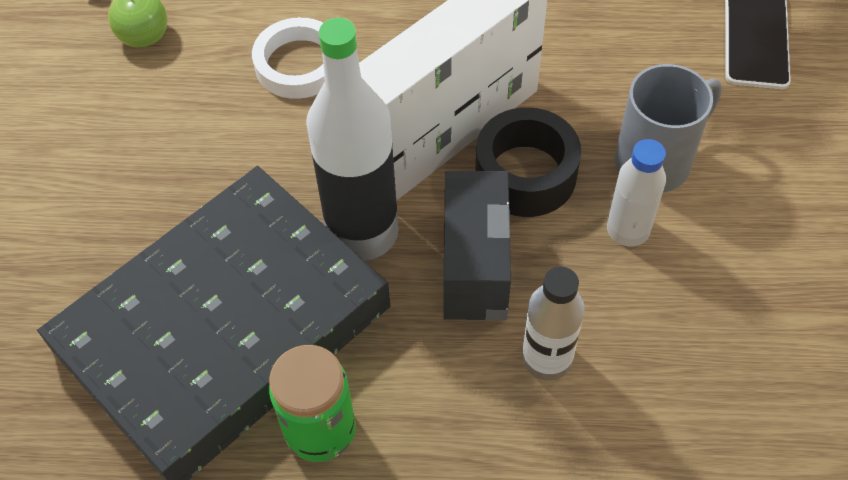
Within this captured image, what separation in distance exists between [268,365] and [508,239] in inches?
10.06

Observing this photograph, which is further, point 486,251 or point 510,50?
point 510,50

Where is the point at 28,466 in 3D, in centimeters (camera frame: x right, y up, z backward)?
(-36.8, -21.1, -98.0)

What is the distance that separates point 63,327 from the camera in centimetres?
99.8

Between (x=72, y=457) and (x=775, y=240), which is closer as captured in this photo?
(x=72, y=457)

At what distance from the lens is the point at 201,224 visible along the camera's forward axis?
3.468ft

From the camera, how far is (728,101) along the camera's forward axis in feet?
3.914

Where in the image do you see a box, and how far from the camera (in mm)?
(213,321), 999 mm

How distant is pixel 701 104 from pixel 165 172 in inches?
22.74

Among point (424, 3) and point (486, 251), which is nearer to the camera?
point (486, 251)

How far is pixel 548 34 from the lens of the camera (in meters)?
1.252

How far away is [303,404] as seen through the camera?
880 millimetres

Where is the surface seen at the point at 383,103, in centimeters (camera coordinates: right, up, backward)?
(-3.7, 12.3, -95.0)

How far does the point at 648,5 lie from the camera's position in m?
1.274

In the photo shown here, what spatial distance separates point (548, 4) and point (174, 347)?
619mm

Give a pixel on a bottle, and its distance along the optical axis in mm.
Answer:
(637, 194), 1015 mm

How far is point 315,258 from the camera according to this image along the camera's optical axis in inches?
40.68

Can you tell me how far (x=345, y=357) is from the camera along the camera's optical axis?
40.66 inches

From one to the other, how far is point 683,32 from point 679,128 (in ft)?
0.859
